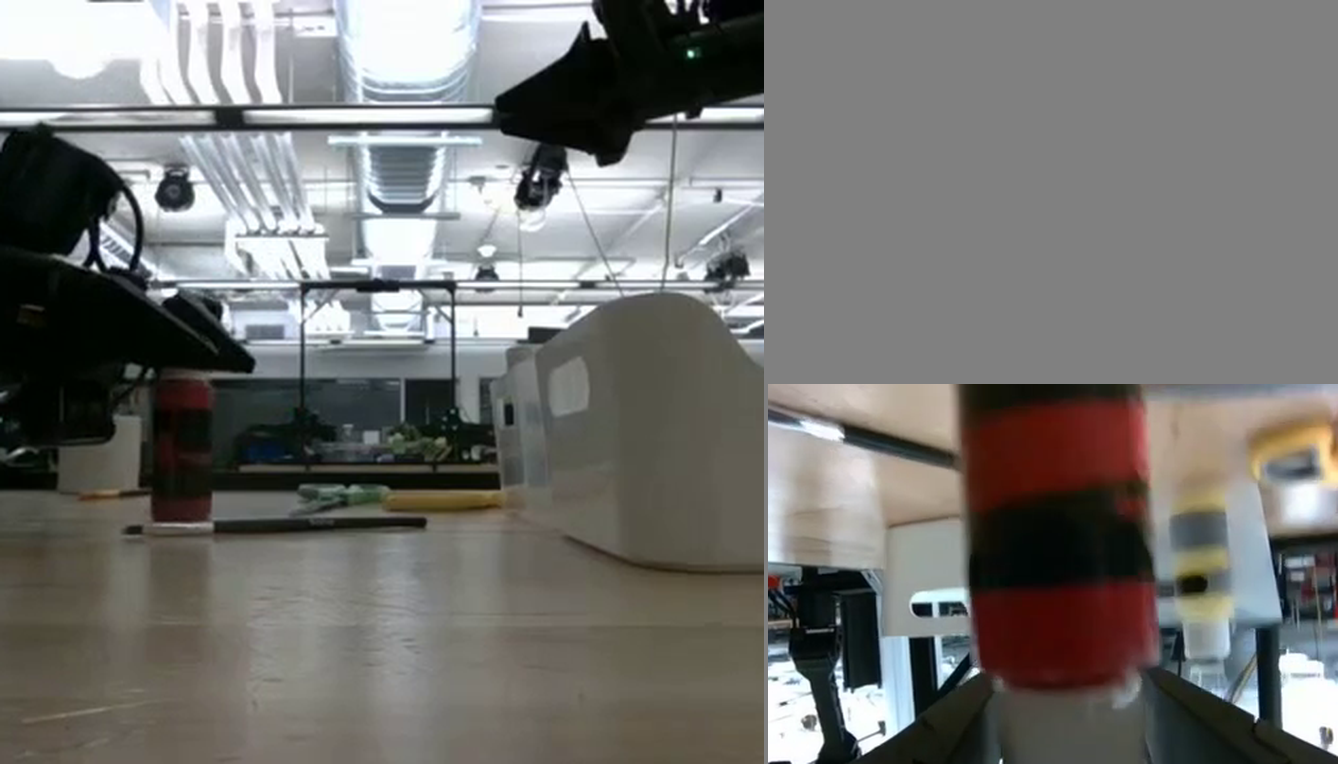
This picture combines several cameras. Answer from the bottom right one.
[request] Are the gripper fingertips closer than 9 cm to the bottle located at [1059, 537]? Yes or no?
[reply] Yes.
